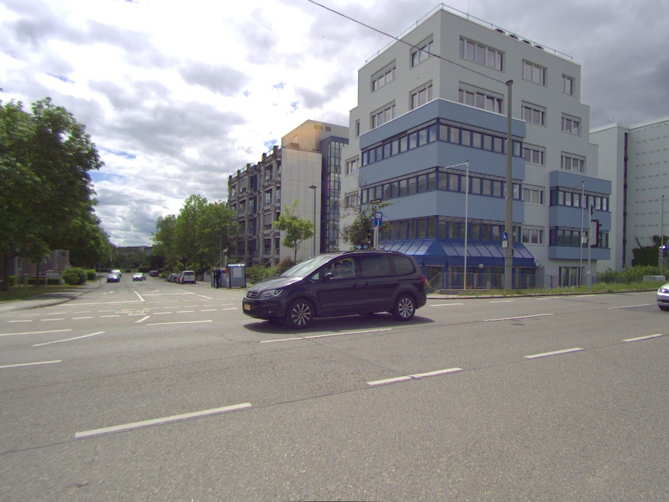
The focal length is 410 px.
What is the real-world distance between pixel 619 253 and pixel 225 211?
58.6 m

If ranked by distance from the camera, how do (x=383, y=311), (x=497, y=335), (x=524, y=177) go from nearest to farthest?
(x=497, y=335) < (x=383, y=311) < (x=524, y=177)

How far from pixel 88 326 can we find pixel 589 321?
11.7 meters

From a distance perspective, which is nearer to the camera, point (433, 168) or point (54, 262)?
point (433, 168)

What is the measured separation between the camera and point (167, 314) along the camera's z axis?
11197 millimetres

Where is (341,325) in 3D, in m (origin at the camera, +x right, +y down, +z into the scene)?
(0.15, 1.58, 9.11)

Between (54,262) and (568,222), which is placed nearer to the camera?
(568,222)

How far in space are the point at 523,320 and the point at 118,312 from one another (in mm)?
11060

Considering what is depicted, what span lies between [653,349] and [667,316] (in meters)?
5.40

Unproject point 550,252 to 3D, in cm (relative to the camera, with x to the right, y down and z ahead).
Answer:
(2064, 8, 3918)

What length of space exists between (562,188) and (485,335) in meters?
37.9

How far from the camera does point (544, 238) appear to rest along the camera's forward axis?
39632 millimetres

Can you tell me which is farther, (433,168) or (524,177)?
(524,177)

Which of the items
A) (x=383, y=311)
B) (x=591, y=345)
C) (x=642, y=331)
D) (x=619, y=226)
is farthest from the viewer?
(x=619, y=226)

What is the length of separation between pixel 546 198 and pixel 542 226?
8.63ft

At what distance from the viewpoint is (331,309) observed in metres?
9.51

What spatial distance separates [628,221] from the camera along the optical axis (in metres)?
54.0

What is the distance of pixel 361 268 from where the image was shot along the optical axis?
10.3 meters

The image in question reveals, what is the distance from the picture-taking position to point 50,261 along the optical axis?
67.0 metres

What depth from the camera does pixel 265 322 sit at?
372 inches

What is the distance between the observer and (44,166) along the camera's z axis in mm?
21549

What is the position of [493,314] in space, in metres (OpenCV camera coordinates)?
(4.37, 1.67, 11.31)

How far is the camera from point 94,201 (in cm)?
3167
